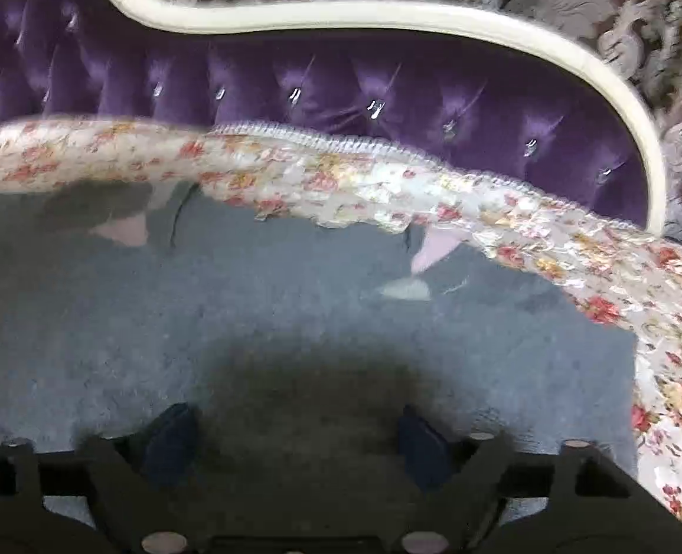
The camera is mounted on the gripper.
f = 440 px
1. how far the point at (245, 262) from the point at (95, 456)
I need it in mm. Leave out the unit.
159
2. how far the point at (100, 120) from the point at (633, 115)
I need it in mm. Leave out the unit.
624
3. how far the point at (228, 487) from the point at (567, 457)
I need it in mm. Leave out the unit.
96
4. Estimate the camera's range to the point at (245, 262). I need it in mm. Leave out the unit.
227
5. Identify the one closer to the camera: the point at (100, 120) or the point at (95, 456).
point at (95, 456)
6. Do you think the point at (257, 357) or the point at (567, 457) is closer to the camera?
point at (567, 457)
